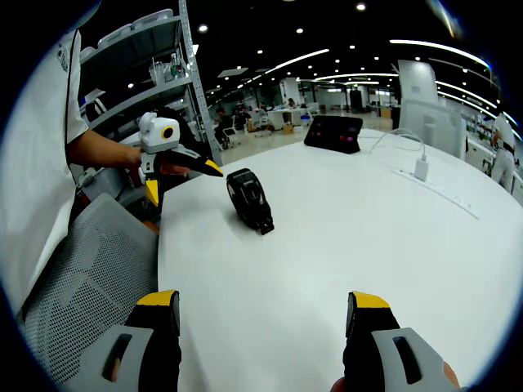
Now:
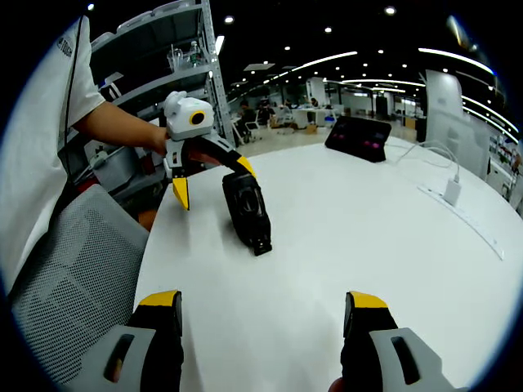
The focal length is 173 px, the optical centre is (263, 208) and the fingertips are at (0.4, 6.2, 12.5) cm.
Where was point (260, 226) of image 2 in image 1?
[262, 212]
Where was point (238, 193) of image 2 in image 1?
[243, 186]
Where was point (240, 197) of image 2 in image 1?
[246, 188]
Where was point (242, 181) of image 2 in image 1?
[245, 176]
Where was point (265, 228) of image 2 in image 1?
[267, 212]
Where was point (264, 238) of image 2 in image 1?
[267, 220]
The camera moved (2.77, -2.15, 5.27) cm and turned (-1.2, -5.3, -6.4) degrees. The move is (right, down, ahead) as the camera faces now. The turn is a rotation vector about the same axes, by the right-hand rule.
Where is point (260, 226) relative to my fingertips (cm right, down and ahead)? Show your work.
In image 1: (262, 212)
Lens distortion: small
With the camera's turn undone = (262, 212) rotated by (1.2, 5.3, 6.4) degrees = (278, 209)
Shift in x = 278 - 260 = 18 px
Pixels from centre = 278 - 263 = 15 px
Depth = (focal length × move right - pixels from centre × move ahead) / shift = (173 × 2.77 - 15 × 5.27) / 18 = (479.21 - 79.05) / 18 = 400.16 / 18 = 22.2 cm
Right of the camera = (x - centre x) × depth / focal length = (260 - 263) × 22.2 / 173 = -0.4 cm
Down from the camera = (y - centre y) × depth / focal length = (226 - 208) × 22.2 / 173 = 2.3 cm
From the fingertips = (right, down, depth) - fingertips = (-0.4, 2.3, 22.2) - (0.4, 6.2, 12.5) = (-0.8, -3.9, 9.7) cm
Between the fingers? no
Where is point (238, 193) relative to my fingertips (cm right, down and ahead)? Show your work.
In image 1: (243, 186)
Lens distortion: small
With the camera's turn undone = (243, 186) rotated by (1.2, 5.3, 6.4) degrees = (262, 181)
Shift in x = 262 - 238 = 24 px
Pixels from centre = 262 - 263 = -1 px
Depth = (focal length × move right - pixels from centre × move ahead) / shift = (173 × 2.77 - (-1) × 5.27) / 24 = (479.21 - (-5.27)) / 24 = 484.48 / 24 = 20.2 cm
Right of the camera = (x - centre x) × depth / focal length = (238 - 263) × 20.2 / 173 = -2.9 cm
Down from the camera = (y - centre y) × depth / focal length = (193 - 208) × 20.2 / 173 = -1.8 cm
From the fingertips = (right, down, depth) - fingertips = (-2.9, -1.8, 20.2) - (0.4, 6.2, 12.5) = (-3.3, -8.0, 7.7) cm
Between the fingers? no
